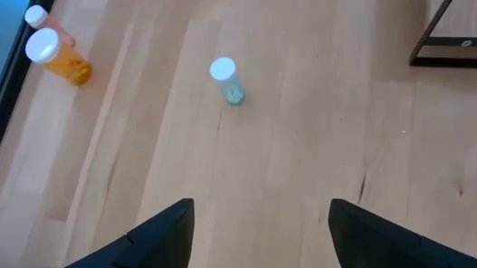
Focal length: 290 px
Input: Determine the lateral and vertical displacement of the end effector required to align it with the small pale green bottle at column 224, row 78 in the gripper's own frame.
Output: Left: 0.8 in, up: 1.5 in
Input: Is the gripper going to be short of the small pale green bottle at column 224, row 78 even after moving 4.2 in in the direction it points? True or false?
Output: True
Input: What left-right and up-down translation of the end effector aligns it with the orange bottle at column 56, row 54, leaving depth alone?
Output: Left: 9.0 in, up: 2.4 in
Input: Depth of the orange bottle at column 56, row 54 from the viewer?
Output: 13.9 in
